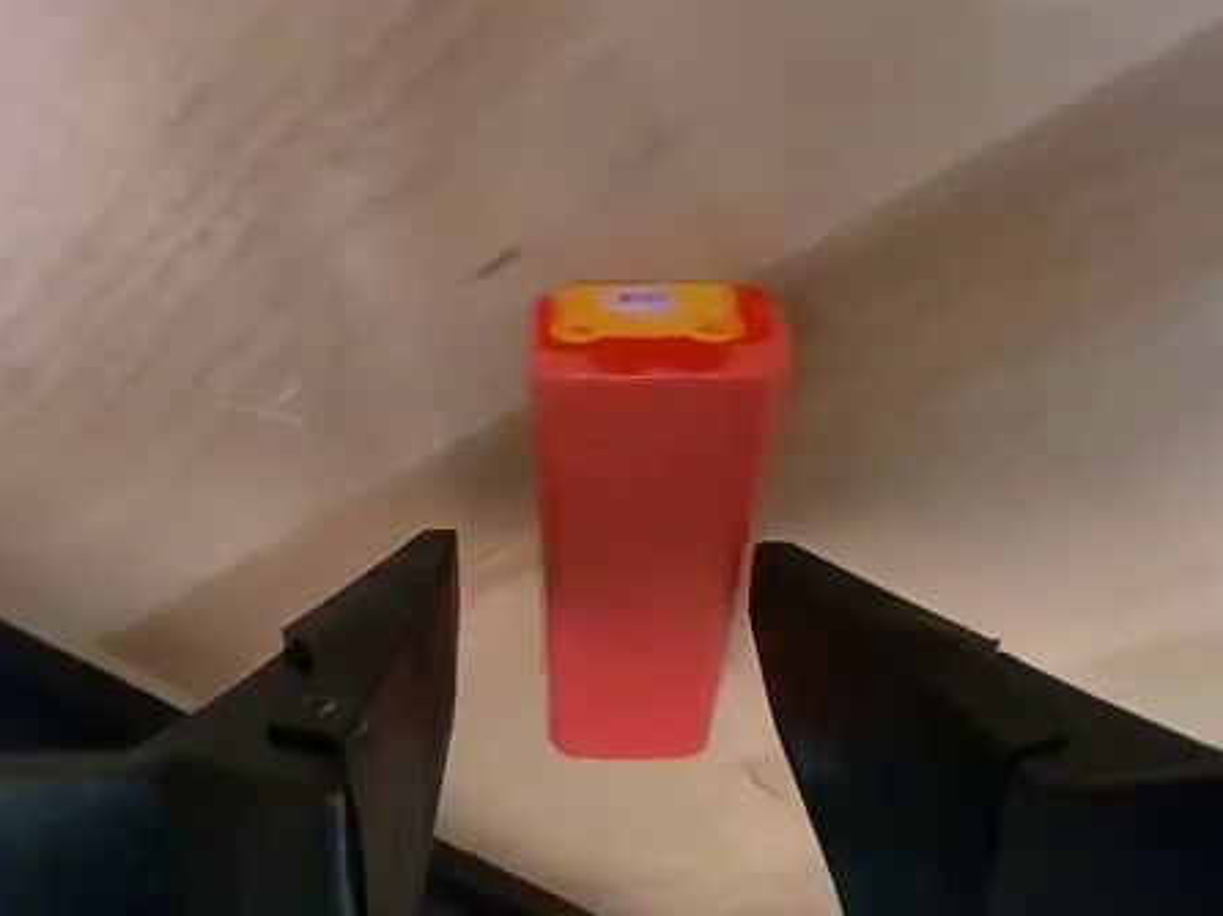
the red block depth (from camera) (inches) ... 3
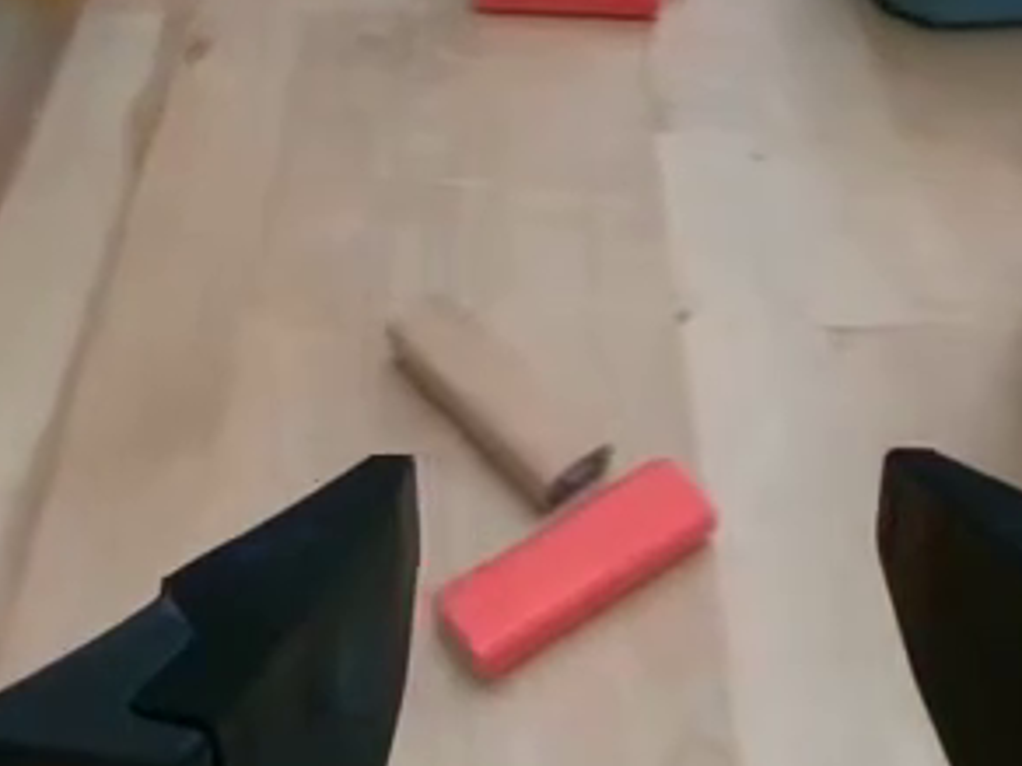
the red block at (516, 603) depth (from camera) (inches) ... 11
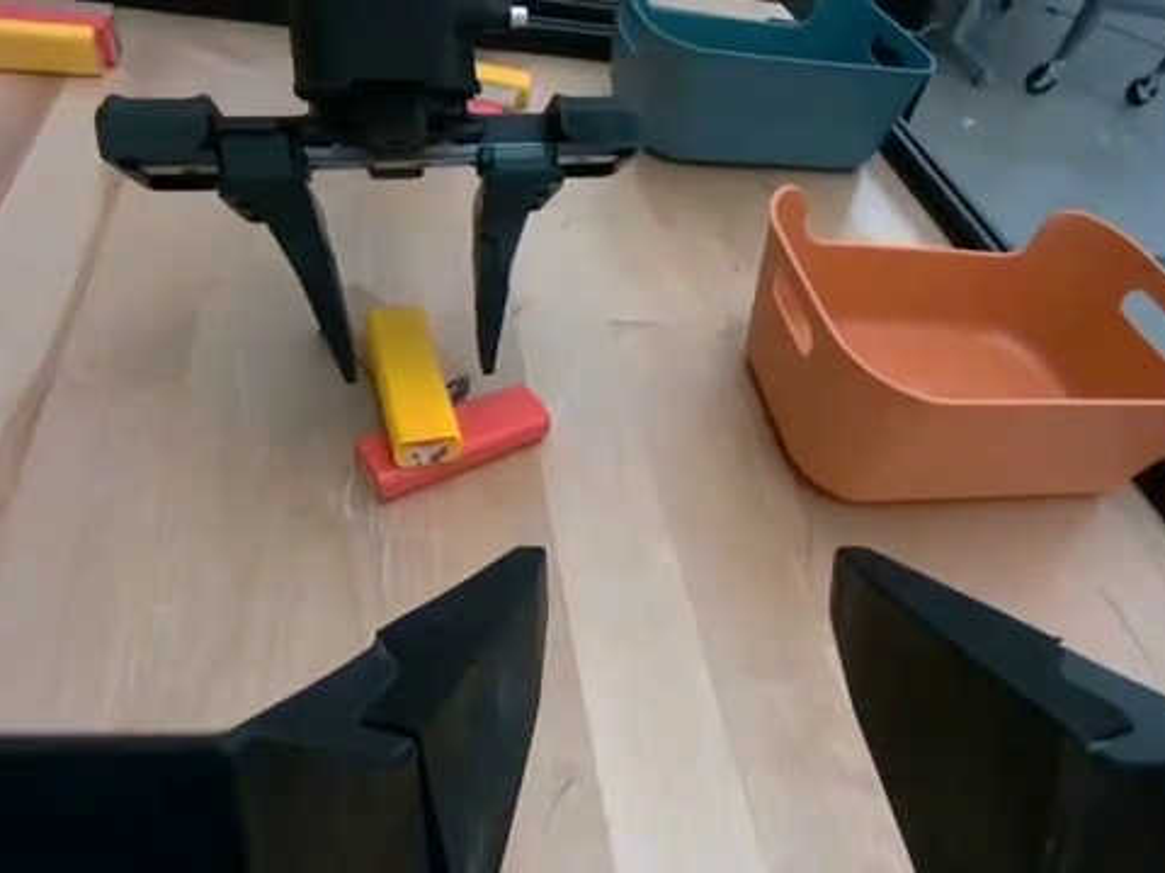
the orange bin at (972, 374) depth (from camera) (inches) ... 16
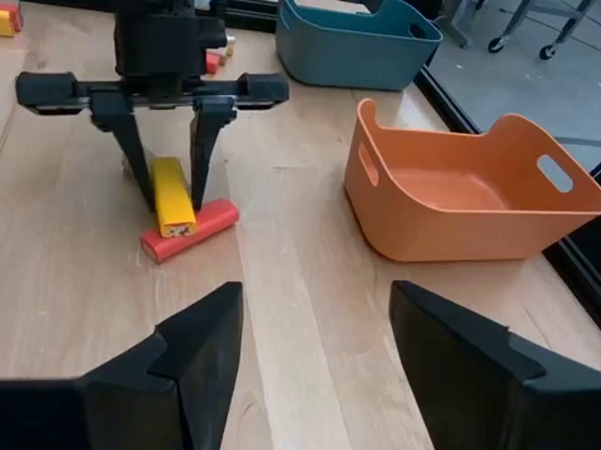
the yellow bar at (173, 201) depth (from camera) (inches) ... 12
